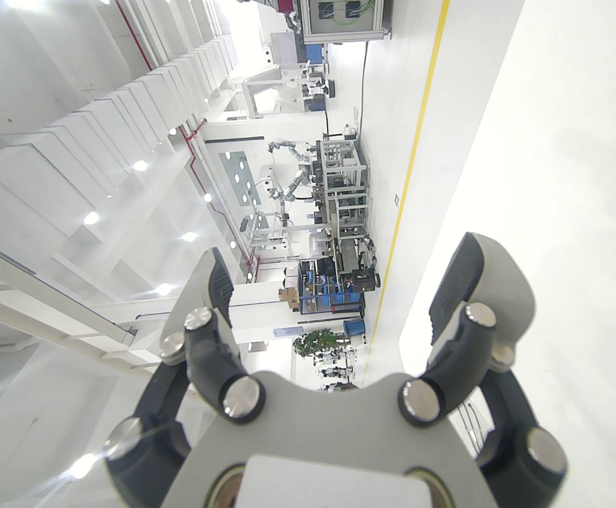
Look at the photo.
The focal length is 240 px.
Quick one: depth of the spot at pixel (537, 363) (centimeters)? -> Roughly 24.4 centimeters.
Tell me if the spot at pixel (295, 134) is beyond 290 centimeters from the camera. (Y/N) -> Y.
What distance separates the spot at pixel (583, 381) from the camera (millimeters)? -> Roughly 195 millimeters.
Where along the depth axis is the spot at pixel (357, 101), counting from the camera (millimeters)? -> Roughly 3864 millimeters.
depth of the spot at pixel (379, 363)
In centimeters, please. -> Roughly 459.8 centimeters.
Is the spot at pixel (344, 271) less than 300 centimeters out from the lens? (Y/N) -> N.
